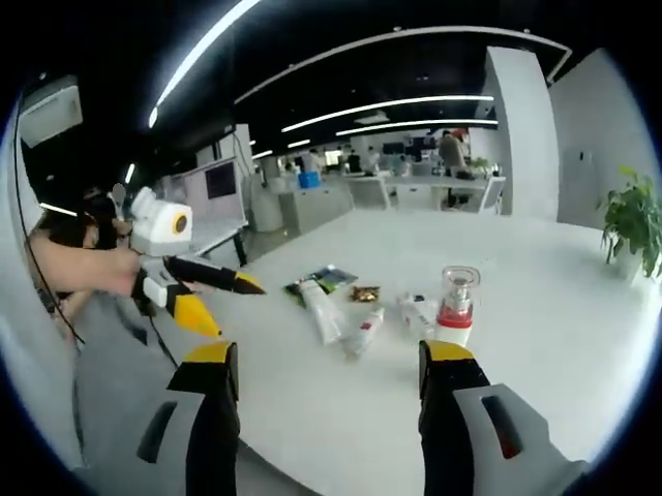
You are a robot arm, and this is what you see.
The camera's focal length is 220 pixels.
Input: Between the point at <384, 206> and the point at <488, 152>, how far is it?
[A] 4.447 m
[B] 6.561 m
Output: [A] 4.447 m
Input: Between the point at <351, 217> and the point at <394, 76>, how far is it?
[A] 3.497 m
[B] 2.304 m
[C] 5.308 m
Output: [A] 3.497 m
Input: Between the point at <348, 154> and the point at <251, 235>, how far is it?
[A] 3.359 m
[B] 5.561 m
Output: [A] 3.359 m
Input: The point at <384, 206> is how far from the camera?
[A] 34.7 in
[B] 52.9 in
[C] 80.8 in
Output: [C] 80.8 in
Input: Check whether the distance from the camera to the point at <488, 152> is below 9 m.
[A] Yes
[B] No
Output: [A] Yes
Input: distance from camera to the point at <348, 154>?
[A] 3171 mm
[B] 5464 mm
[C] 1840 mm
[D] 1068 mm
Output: [B] 5464 mm
